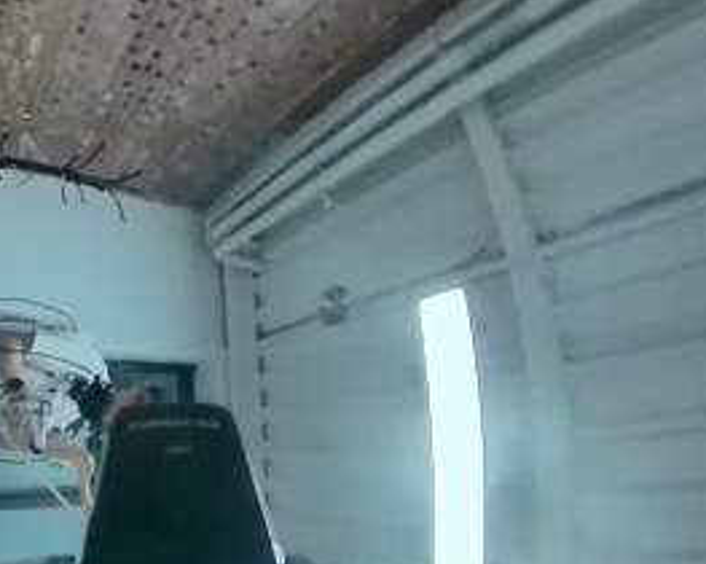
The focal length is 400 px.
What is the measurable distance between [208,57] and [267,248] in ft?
4.816

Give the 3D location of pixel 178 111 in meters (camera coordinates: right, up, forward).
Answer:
(-0.846, 0.947, 2.008)

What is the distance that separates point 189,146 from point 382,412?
1852 mm

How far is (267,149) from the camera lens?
2.493 meters

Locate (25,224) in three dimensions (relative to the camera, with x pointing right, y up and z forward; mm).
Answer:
(-1892, 454, 1920)

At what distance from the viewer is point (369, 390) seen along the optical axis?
2200 millimetres

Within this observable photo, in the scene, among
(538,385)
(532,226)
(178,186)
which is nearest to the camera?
(538,385)

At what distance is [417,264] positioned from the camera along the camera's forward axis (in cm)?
218.6

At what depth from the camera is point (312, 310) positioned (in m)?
2.585

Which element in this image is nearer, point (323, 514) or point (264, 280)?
point (323, 514)

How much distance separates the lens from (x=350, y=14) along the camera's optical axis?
1.766 metres

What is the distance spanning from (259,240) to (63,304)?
59.03 inches

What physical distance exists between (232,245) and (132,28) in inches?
56.48

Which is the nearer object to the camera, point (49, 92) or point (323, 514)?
point (49, 92)

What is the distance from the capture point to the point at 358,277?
241.1cm

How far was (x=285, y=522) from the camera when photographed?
2.293m

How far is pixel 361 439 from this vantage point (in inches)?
84.39

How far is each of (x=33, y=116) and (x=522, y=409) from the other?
2701 mm

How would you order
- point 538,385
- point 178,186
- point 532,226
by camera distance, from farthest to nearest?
1. point 178,186
2. point 532,226
3. point 538,385

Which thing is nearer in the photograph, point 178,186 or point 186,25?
point 186,25

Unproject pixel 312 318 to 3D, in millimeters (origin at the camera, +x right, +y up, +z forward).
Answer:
(-241, -221, 2567)

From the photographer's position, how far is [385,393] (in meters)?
2.130

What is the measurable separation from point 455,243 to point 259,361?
152.1cm
